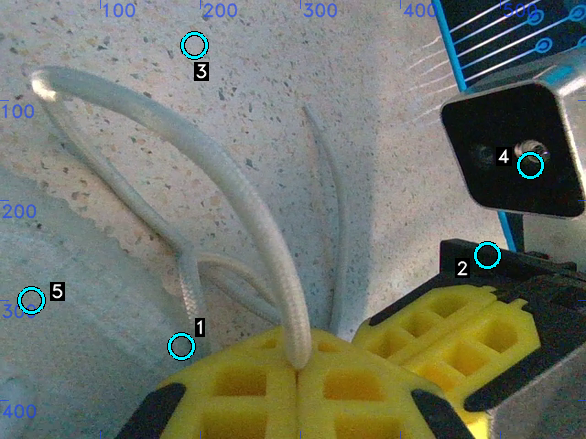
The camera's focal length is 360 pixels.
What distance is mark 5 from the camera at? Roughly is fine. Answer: 0.09 metres
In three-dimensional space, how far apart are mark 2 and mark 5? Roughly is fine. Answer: 0.15 metres
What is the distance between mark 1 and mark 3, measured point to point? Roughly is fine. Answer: 0.12 metres
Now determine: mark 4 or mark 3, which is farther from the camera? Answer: mark 3
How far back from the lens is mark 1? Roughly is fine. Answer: 0.12 metres
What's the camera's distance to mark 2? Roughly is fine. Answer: 0.13 metres
